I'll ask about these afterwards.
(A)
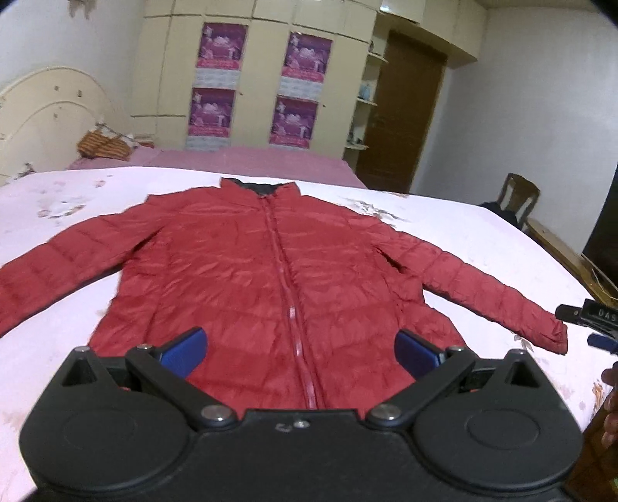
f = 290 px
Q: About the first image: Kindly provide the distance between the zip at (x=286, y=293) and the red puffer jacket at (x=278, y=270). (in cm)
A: 5.2 centimeters
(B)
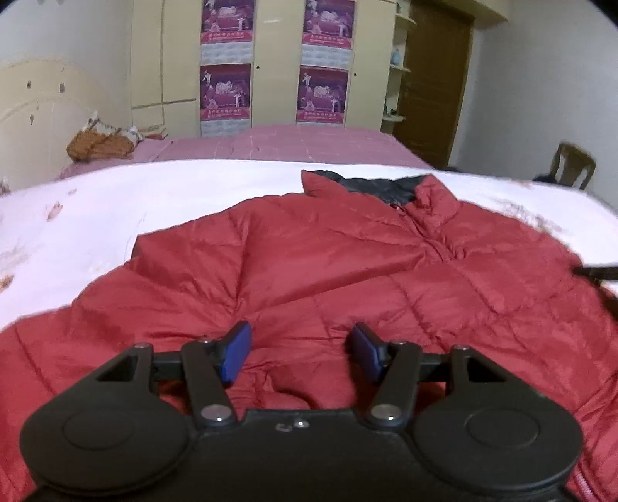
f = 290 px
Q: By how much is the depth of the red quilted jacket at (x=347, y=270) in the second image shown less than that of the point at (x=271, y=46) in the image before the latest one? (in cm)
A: 174.9 centimeters
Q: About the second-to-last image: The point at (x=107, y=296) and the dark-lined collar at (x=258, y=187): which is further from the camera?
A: the dark-lined collar at (x=258, y=187)
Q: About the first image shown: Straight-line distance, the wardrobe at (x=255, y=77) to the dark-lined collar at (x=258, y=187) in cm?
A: 201.8 centimeters
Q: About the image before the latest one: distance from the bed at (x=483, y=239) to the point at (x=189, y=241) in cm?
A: 76.0 centimeters
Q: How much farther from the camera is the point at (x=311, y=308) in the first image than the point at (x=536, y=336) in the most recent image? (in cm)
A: 19.1 centimeters
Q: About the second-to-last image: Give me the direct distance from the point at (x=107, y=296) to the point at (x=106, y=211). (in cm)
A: 26.4 centimeters
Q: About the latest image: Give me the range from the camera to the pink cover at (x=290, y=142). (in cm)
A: 140.2 centimeters
